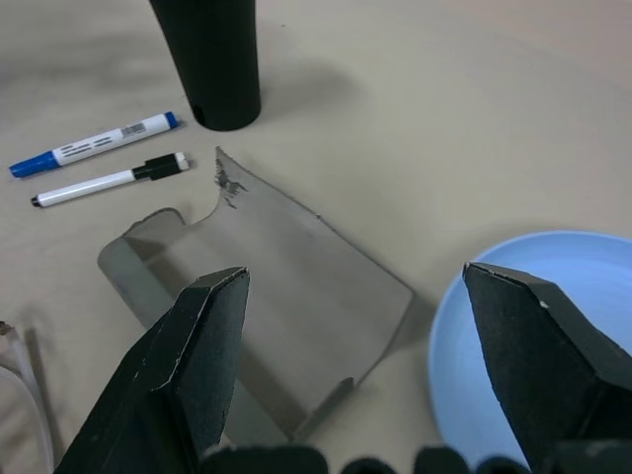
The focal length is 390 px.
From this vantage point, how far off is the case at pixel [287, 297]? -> 235 millimetres
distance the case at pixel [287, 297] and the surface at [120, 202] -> 151 millimetres
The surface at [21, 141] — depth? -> 329 millimetres
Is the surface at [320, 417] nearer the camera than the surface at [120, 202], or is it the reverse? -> the surface at [320, 417]
